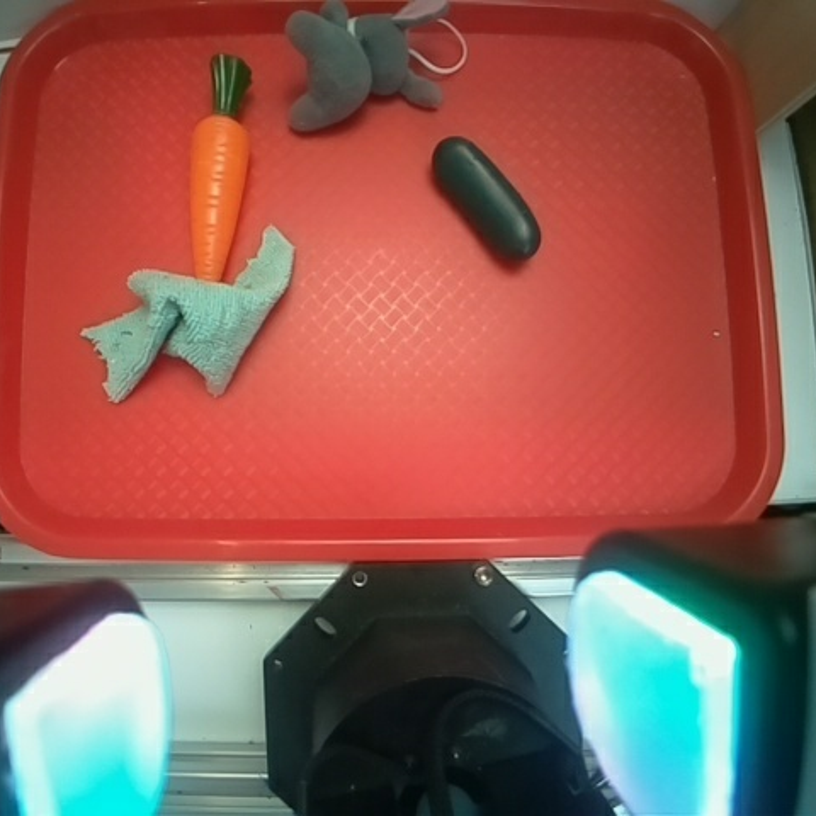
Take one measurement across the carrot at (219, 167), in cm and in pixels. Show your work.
Actual size ≈ 2.8 cm
Endpoints: (191, 166), (247, 169)
Size in the image = √((247 - 191)² + (169 - 166)²) = 56 px
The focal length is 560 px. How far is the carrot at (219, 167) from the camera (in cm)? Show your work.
Distance from the camera = focal length · actual size / size in the image = 560 · 2.8 / 56 = 28.0 cm
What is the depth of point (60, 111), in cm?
29.7
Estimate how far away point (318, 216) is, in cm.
29.4
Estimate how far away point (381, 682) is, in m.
0.21
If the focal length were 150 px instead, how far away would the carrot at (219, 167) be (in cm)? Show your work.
Distance from the camera = focal length · actual size / size in the image = 150 · 2.8 / 56 = 7.5 cm
